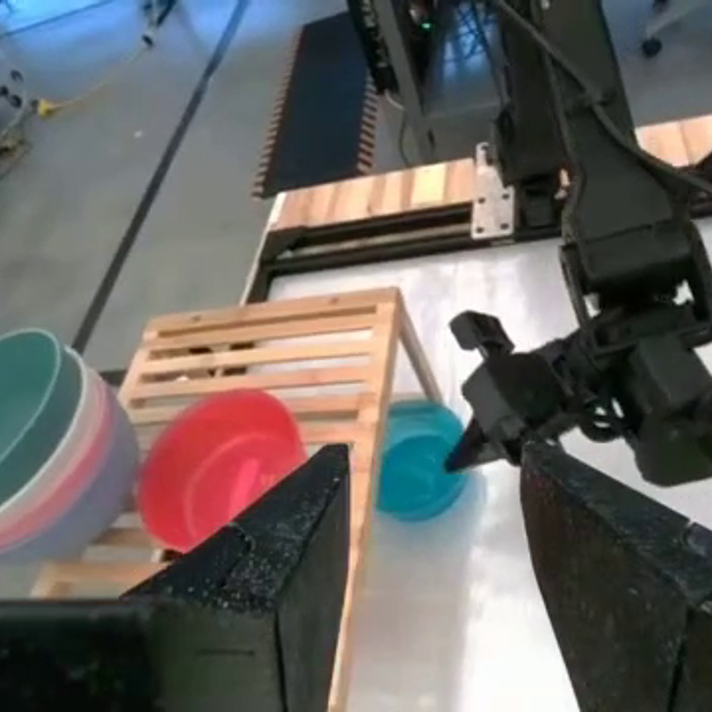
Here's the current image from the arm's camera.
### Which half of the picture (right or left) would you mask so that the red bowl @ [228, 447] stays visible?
right

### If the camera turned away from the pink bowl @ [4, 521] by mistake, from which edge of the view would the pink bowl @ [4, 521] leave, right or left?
left

